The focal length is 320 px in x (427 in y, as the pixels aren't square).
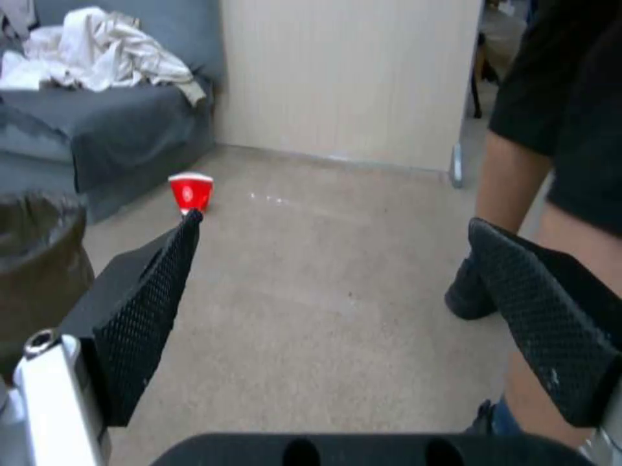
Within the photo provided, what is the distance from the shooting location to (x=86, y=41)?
1198 millimetres

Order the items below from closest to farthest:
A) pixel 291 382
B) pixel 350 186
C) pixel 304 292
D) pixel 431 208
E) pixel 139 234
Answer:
pixel 291 382 < pixel 304 292 < pixel 139 234 < pixel 431 208 < pixel 350 186

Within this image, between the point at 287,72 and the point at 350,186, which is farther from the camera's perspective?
the point at 287,72

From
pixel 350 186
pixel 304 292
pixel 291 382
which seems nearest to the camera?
pixel 291 382

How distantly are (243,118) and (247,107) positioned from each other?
0.160ft

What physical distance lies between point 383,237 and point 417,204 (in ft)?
0.816

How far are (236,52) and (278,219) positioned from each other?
2.494 ft

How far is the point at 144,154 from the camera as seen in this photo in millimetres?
1147

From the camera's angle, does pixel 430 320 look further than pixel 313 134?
No

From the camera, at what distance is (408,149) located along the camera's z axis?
1427 mm

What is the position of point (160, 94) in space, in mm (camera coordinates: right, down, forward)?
(-589, -408, 1210)

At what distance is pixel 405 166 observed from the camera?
1.456m

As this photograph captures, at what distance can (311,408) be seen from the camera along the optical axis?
56.9 centimetres

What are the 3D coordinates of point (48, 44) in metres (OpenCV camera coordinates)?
(-1.070, -0.583, 1.267)

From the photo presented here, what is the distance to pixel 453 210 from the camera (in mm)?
1149

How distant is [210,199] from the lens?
3.953 feet

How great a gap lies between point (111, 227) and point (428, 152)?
126.0cm

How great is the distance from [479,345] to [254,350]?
474 millimetres

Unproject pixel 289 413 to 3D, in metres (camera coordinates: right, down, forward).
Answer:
(-0.042, 0.235, 0.563)

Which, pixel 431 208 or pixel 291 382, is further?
pixel 431 208

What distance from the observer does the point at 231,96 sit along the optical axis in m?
1.562

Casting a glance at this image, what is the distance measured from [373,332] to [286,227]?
17.81 inches

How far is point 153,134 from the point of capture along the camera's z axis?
3.841 feet
